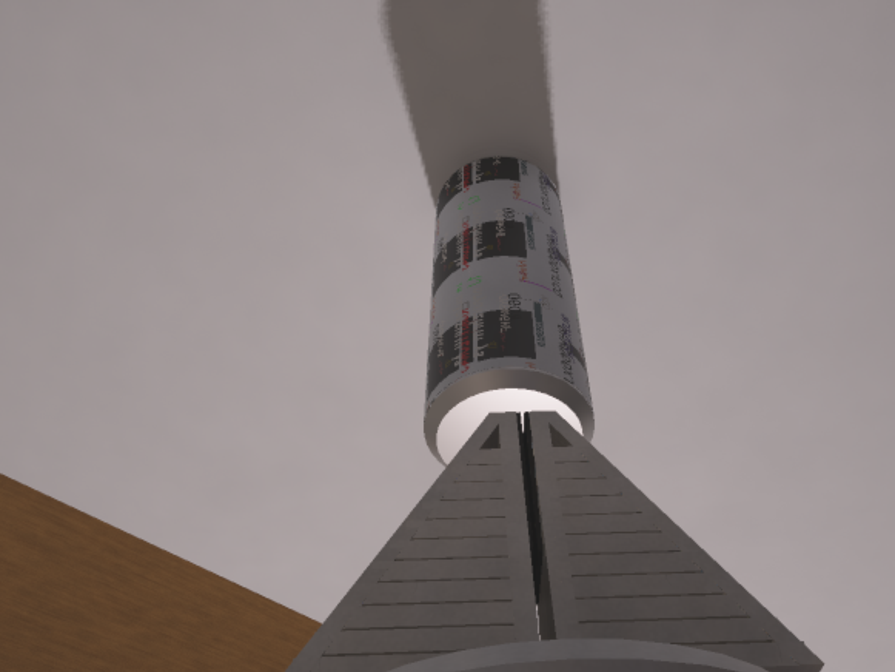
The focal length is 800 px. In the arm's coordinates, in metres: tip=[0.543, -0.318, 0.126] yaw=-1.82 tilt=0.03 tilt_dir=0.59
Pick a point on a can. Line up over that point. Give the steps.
Can: at (501, 305)
Spot straight below the gripper: (496, 40)
Gap right in the picture: about -0.001 m
Gap up in the picture: about -0.045 m
Picture right, in the arm's axes = (cos(yaw), sin(yaw)) = (cos(-1.82), sin(-1.82)) = (-0.247, -0.969)
Picture up, in the arm's axes = (-sin(yaw), cos(yaw)) = (0.969, -0.247)
Move = gap right * picture right + gap up * picture up = -0.001 * (-0.247, -0.969) + (-0.045) * (0.969, -0.247) = (-0.043, 0.012) m
New position = tip + move = (0.543, -0.318) + (-0.043, 0.012) = (0.500, -0.306) m
Distance to move = sqrt((-0.043)^2 + 0.012^2) = 0.045 m
Lined up already (within 0.02 m)? 0.045 >= 0.02, so no
